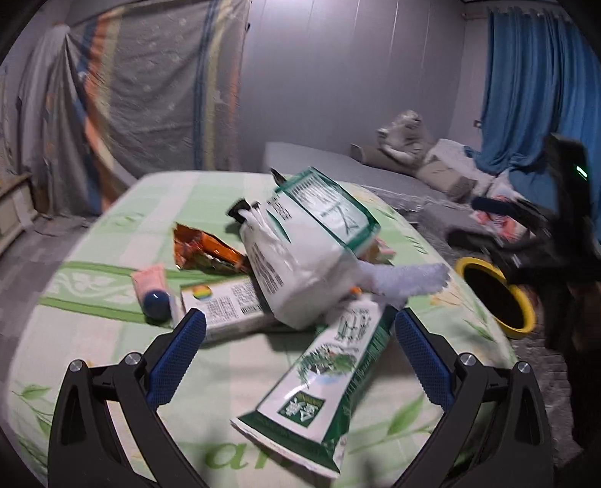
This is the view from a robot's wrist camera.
**Question:** Tell me how far into the scene the point at (326, 366) sits, measured from the camera. Give it in mm.
**Answer:** 166 millimeters from the camera.

**Question:** How far from the camera would you say the point at (373, 64) is, in mm?
**Answer:** That's 1600 millimeters.

**Question:** Depth ordering question: the point at (175, 194) in front of the point at (246, 51) relative to the camera? Write 1 for yes and 0 for no.
**Answer:** 1

**Question:** How far off is the point at (342, 342) from whoever took this picture, in mm?
**Answer:** That's 190 millimeters.

**Question:** Say which is nearer to the lens: the point at (414, 336) or the point at (407, 182).
**Answer:** The point at (414, 336) is closer.

**Question:** How much distance lies between the point at (373, 64) and the point at (414, 336), point to point, in mm?
**Answer:** My estimate is 2351 millimeters.

